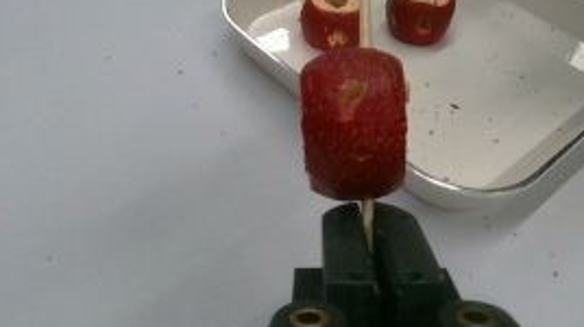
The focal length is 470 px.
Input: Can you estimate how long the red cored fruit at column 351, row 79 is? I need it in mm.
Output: about 25 millimeters
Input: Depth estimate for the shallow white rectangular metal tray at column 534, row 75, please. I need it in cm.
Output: about 20.8 centimeters
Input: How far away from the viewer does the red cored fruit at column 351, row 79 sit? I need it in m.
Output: about 0.074 meters
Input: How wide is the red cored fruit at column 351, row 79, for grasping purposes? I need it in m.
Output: about 0.017 meters
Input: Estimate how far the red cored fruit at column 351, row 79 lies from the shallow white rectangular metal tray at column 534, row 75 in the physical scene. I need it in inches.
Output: about 6.6 inches
